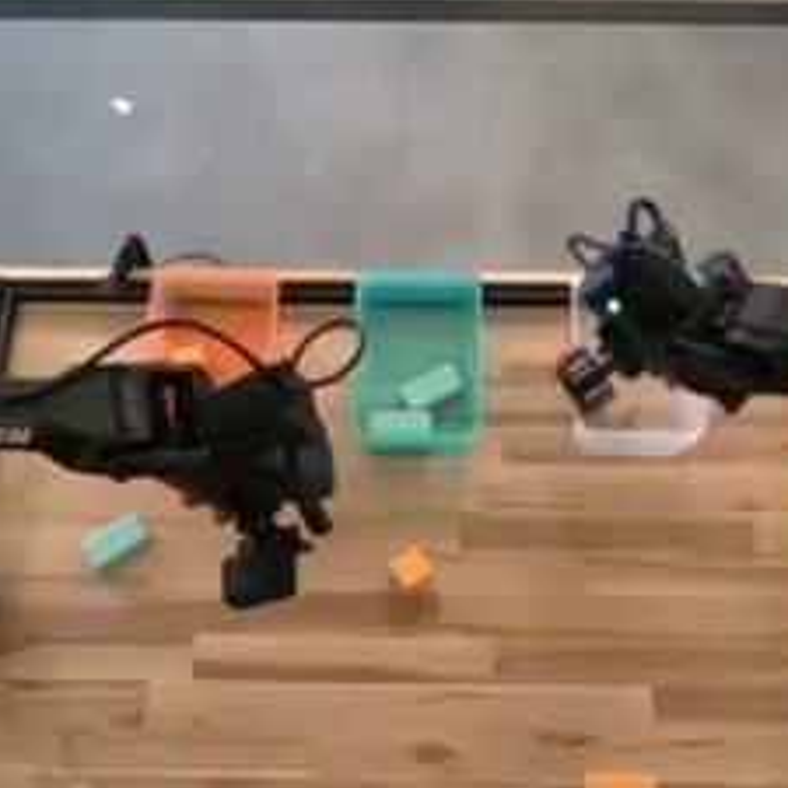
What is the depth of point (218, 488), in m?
0.857
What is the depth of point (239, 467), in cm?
86.4
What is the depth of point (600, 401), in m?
0.971
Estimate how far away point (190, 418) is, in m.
0.792
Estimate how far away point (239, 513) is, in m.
0.896
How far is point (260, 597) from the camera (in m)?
0.887
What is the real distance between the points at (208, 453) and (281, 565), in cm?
13.4
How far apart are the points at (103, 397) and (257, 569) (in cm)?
19.7
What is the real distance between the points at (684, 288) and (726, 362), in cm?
6.7
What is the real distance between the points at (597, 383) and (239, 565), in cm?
34.4
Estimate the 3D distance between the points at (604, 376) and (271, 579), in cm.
33.7
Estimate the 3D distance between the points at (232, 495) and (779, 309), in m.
0.429
